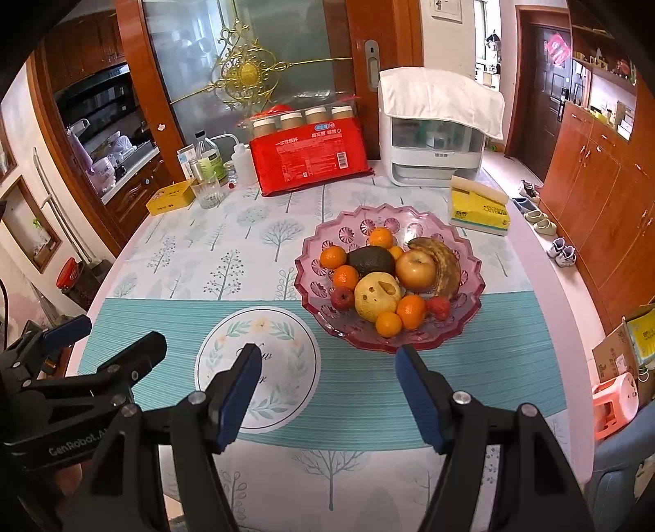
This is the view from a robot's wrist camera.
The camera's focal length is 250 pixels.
Prompt: How wide should I open the fingers to get around the yellow pear, in cm? Roughly is fine.
Response: 7 centimeters

Prompt: Can you see the avocado? Yes or no?
Response: yes

Prompt: Where in the image can you see a yellow tissue pack?
Response: <479, 211>

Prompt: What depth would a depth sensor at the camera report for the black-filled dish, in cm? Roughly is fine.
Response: I don't see any black-filled dish in this image.

